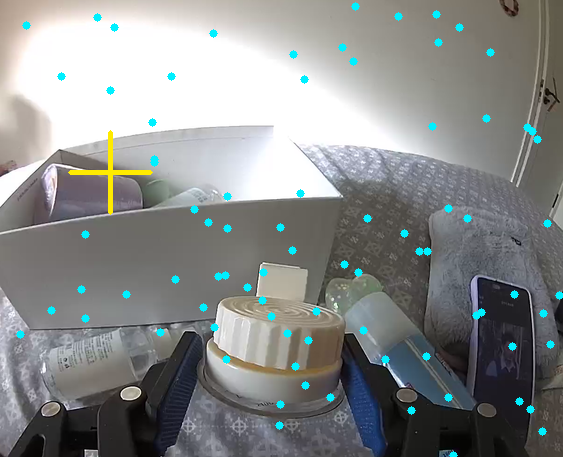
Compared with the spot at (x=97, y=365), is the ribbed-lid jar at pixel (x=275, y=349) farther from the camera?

No.

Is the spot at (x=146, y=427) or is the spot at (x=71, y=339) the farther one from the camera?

The spot at (x=71, y=339).

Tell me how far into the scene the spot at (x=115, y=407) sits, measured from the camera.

5.8 cm.

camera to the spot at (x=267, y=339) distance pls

8.9 cm.

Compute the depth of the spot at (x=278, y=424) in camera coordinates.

18.2 cm.

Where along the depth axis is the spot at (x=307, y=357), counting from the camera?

8.8 cm.

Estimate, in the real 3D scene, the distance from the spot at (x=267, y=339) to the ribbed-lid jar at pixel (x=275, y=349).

0.4 cm.

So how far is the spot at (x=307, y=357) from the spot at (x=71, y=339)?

25.7 cm.

